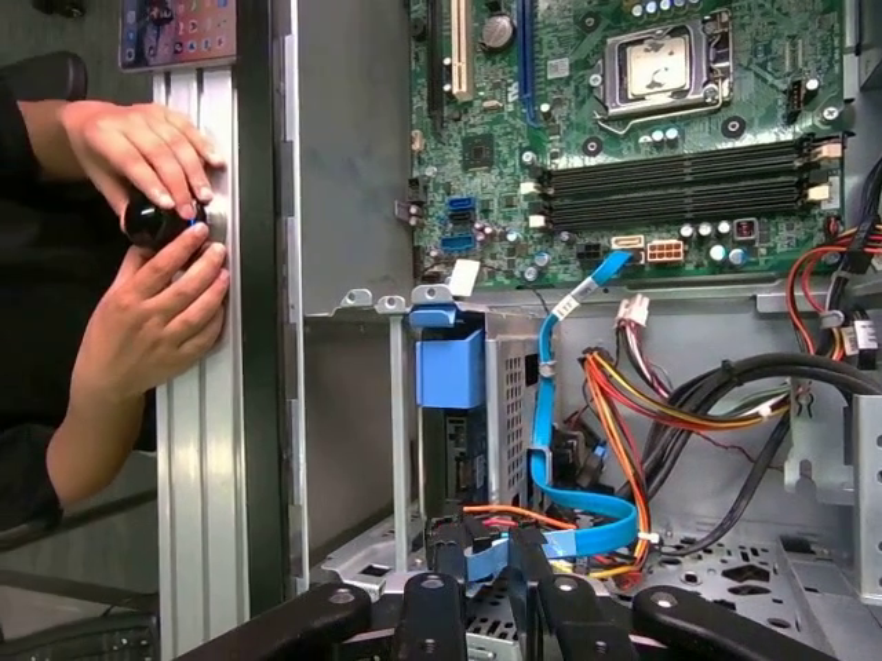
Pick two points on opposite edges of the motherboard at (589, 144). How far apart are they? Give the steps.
Physical size: about 24.6 cm
Edge pixels: (411, 144), (842, 144)
Size in the image = 842 - 411 = 431 px
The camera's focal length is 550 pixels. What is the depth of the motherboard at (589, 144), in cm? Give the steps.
Depth = focal length * physical size / size in the image = 550 * 24.6 / 431 = 31.4 cm
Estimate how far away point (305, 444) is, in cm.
23.1
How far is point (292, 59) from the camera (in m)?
0.231
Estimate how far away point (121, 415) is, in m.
0.521
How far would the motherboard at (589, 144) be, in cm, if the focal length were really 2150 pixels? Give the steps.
Depth = focal length * physical size / size in the image = 2150 * 24.6 / 431 = 122.7 cm
